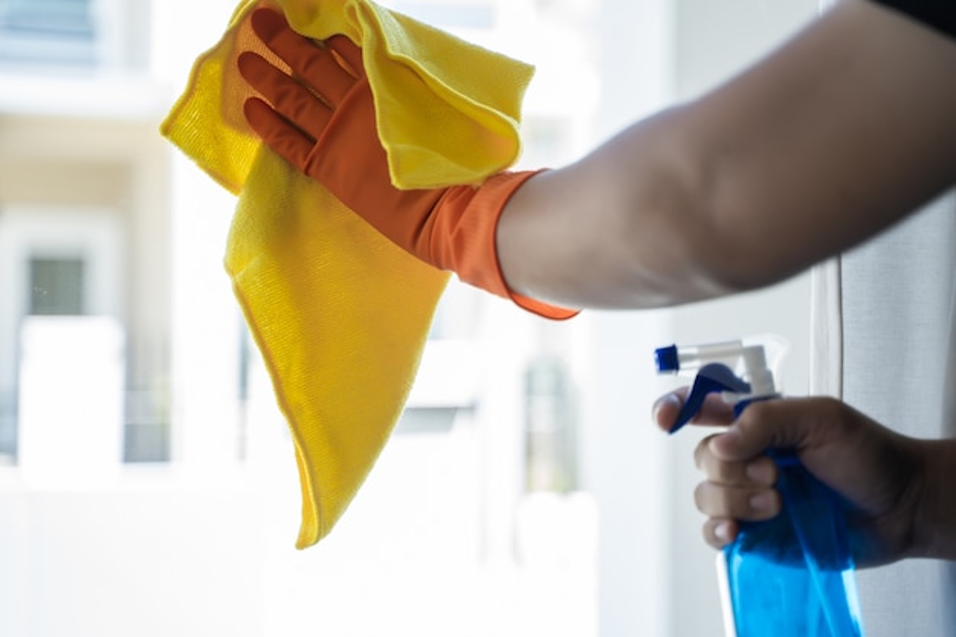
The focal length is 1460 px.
Operator: Let's figure out how wide the spray trigger is.
[A] 1.5 centimetres
[B] 3.0 centimetres
Robot: A
Operator: Looking at this picture, how long is the spray trigger?
[A] 2.1 centimetres
[B] 5.1 centimetres
[C] 8.0 centimetres
[D] 3.3 centimetres
Robot: B
Operator: Along the viewing direction, how far away is the spray nozzle?
[A] 39.5 centimetres
[B] 189.5 centimetres
[C] 86.6 centimetres
Robot: C
